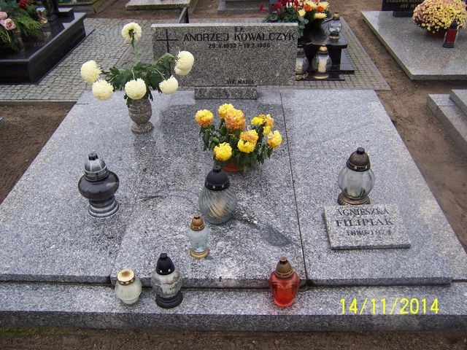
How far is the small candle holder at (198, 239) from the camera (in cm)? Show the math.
Endpoints: (197, 214), (199, 259)
Real span ≈ 18.9 cm
Span in pixels = √((199 - 197)² + (259 - 214)²) = 45 px
Focal length ≈ 440 px
Depth = focal length × real span / span in pixels = 440 × 18.9 / 45 = 184.8 cm
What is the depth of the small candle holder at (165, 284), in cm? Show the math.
Endpoints: (161, 253), (172, 308)
Real span ≈ 22.0 cm
Span in pixels = √((172 - 161)² + (308 - 253)²) = 56 px
Depth = focal length × real span / span in pixels = 440 × 22.0 / 56 = 172.9 cm
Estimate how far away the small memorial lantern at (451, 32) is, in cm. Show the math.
Endpoints: (454, 20), (448, 48)
Real span ≈ 26.2 cm
Span in pixels = √((454 - 448)² + (48 - 20)²) = 29 px
Depth = focal length × real span / span in pixels = 440 × 26.2 / 29 = 397.5 cm
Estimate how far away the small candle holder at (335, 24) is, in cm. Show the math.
Endpoints: (336, 12), (334, 40)
Real span ≈ 23.3 cm
Span in pixels = √((336 - 334)² + (40 - 12)²) = 28 px
Depth = focal length × real span / span in pixels = 440 × 23.3 / 28 = 366.1 cm
